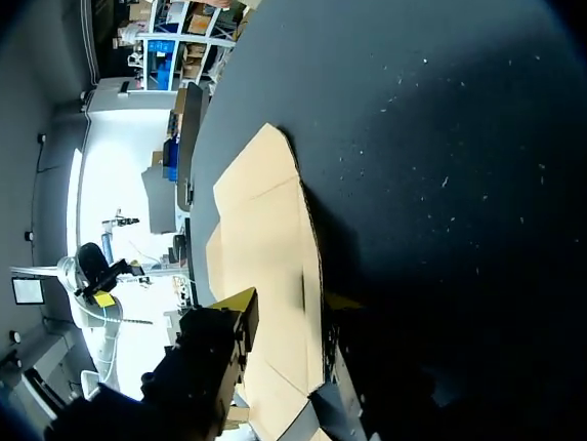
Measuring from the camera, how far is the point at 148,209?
270.3cm

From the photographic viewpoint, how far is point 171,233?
283.3 cm

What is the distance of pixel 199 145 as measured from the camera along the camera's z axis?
52.0 cm

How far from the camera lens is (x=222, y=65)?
2.128 meters

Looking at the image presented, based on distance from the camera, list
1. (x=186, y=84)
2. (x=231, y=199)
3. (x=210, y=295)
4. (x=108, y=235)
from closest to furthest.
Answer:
(x=231, y=199)
(x=210, y=295)
(x=108, y=235)
(x=186, y=84)

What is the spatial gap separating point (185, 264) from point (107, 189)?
2.492m

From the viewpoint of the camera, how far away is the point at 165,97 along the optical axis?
8.512 ft

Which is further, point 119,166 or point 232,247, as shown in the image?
point 119,166

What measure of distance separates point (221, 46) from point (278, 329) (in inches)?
123.44

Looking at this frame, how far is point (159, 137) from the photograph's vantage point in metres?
2.770

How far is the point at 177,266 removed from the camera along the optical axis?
126.8 centimetres

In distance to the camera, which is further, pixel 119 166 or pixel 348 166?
pixel 119 166

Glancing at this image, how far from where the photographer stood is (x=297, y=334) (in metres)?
0.119

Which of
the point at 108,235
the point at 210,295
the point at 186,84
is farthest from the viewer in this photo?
the point at 186,84

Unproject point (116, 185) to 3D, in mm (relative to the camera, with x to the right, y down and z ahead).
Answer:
(-2694, -515, 2436)

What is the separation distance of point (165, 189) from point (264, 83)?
313.1 cm

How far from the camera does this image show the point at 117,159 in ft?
7.997

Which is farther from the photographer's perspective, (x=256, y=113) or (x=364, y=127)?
(x=256, y=113)

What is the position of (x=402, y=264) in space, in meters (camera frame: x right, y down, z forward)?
(0.037, 0.015, 0.066)

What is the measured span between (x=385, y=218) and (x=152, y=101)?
3.814m

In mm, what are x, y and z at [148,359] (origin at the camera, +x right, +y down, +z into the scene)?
(-2212, 2166, 2233)

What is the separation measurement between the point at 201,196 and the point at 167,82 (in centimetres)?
322.2

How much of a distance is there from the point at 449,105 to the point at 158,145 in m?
3.676
